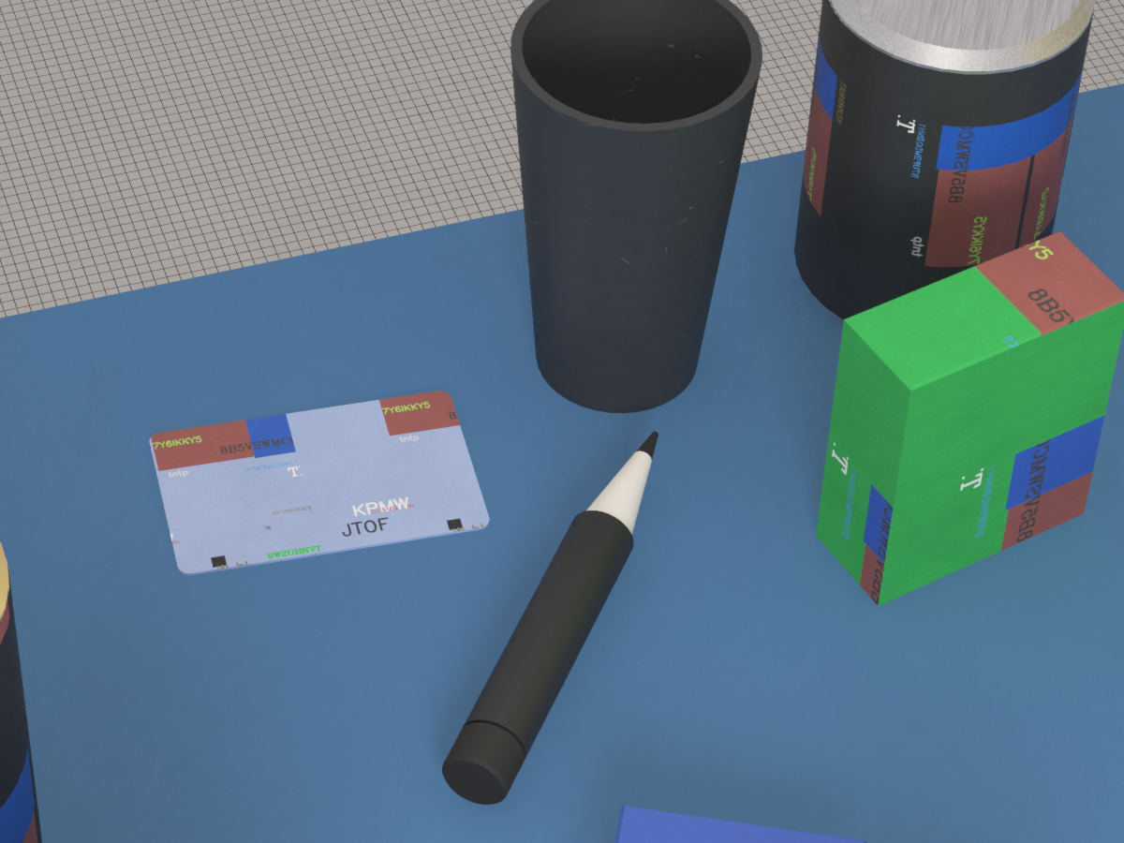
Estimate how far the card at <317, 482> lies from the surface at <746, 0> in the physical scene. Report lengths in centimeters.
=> 147.7
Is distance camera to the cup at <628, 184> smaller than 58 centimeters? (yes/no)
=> No.
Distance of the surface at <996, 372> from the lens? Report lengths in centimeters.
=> 86.0
